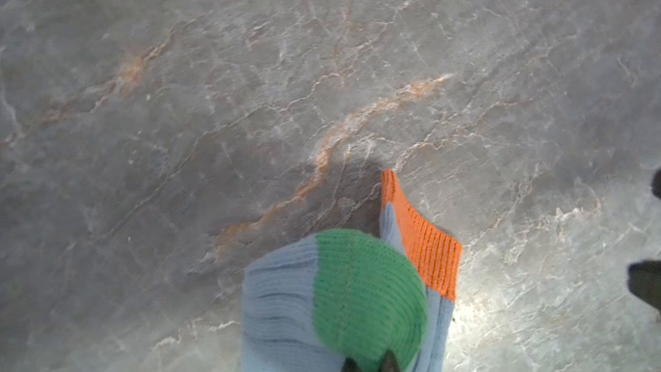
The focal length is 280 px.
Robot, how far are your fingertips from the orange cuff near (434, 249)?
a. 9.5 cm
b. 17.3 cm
a
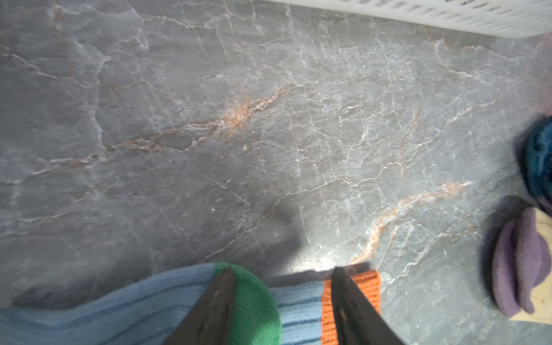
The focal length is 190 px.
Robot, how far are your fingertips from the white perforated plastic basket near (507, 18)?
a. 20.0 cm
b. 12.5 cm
a
